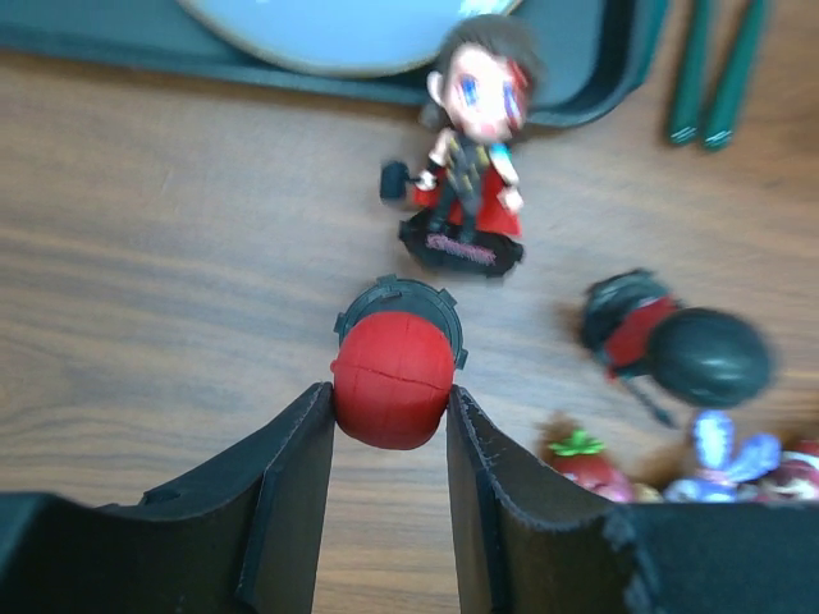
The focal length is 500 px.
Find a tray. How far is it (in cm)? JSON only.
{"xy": [598, 44], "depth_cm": 25.1}
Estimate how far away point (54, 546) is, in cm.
3.5
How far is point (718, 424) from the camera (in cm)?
27.0
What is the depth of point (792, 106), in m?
0.265
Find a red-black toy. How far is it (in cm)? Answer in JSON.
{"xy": [402, 352], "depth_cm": 13.2}
